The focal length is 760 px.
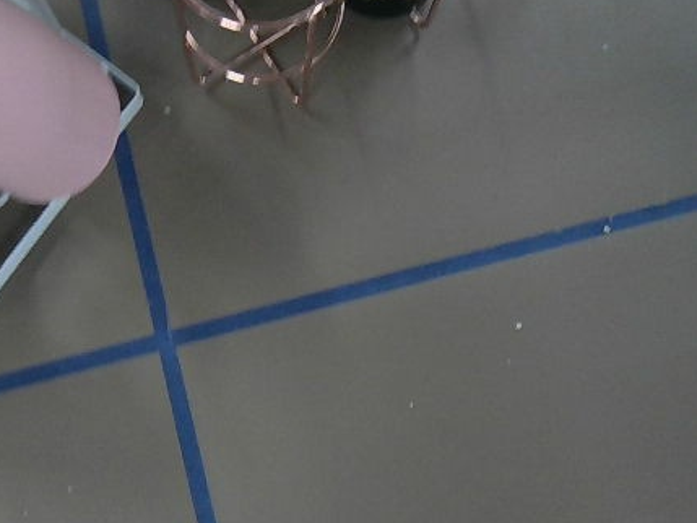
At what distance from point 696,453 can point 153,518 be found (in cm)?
30.6

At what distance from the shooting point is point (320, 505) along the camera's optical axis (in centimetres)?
41.2

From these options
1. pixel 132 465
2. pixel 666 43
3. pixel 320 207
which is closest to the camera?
pixel 132 465

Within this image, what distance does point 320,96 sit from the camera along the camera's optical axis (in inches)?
17.50

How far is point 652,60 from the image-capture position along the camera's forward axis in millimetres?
471

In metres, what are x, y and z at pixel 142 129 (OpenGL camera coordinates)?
(-0.119, 0.076, -0.430)

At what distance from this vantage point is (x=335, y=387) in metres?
0.422

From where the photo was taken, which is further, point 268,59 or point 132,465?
point 268,59

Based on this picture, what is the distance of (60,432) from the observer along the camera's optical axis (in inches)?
15.83

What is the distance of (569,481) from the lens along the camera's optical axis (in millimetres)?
430

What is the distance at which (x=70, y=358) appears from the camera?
40.8cm

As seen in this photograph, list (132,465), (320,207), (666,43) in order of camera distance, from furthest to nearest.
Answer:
1. (666,43)
2. (320,207)
3. (132,465)

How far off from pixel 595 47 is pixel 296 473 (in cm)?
30.8

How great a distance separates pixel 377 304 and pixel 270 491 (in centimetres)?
11.9

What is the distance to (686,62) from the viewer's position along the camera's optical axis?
47.3 centimetres

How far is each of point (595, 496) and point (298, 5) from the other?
0.330 m

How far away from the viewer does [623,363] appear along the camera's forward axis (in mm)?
443

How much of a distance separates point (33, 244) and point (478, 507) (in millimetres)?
288

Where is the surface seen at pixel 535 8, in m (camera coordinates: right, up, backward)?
(0.113, 0.153, -0.467)

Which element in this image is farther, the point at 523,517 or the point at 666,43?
the point at 666,43

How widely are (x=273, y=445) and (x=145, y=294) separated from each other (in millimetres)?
110

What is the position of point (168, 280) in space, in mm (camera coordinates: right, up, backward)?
(-102, -11, -420)

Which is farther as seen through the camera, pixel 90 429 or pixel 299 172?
pixel 299 172
